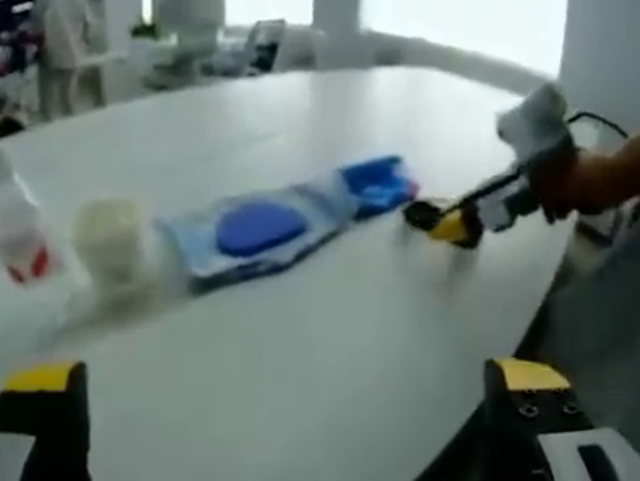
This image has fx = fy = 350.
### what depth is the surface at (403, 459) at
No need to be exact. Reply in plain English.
The surface at (403, 459) lies at roughly 20 cm from the camera.

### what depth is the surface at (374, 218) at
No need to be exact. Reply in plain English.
The surface at (374, 218) lies at roughly 44 cm from the camera.

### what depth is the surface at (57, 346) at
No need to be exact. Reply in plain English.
The surface at (57, 346) lies at roughly 23 cm from the camera.

